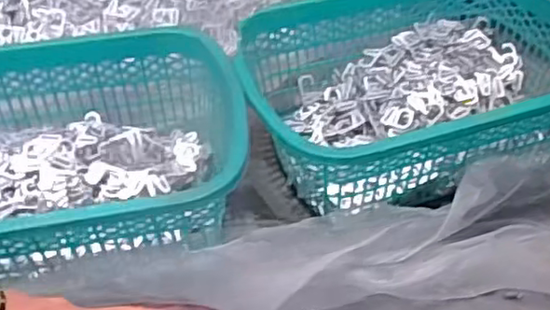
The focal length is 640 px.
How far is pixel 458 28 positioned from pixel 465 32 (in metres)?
0.01

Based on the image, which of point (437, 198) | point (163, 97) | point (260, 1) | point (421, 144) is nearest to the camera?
point (421, 144)

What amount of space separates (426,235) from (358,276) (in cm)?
8.6

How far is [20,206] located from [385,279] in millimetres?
432

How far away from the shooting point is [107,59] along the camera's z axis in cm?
88.1

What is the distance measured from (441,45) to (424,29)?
0.04 m

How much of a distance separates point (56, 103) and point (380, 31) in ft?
1.56

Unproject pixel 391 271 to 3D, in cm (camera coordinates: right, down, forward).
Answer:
(12.5, 12.5, 67.2)

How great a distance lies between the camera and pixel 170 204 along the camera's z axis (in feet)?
2.14

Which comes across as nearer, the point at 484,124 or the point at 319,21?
the point at 484,124

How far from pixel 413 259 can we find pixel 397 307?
63 millimetres

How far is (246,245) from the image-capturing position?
25.90 inches

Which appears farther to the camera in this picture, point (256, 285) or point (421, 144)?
point (421, 144)

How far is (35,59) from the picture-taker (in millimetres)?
865

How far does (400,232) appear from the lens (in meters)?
0.67

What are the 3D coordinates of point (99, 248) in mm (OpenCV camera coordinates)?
(-186, 101, 687)

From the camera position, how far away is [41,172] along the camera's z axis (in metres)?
0.79

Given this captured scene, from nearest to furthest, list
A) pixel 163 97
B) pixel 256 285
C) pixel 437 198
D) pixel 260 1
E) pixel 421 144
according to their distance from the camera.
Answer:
pixel 256 285 → pixel 421 144 → pixel 437 198 → pixel 163 97 → pixel 260 1

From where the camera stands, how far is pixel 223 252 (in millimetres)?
651

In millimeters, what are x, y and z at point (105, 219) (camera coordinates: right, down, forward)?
(-170, 67, 656)

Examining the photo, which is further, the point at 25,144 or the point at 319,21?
the point at 319,21

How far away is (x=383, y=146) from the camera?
713 mm

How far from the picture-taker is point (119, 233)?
2.185ft
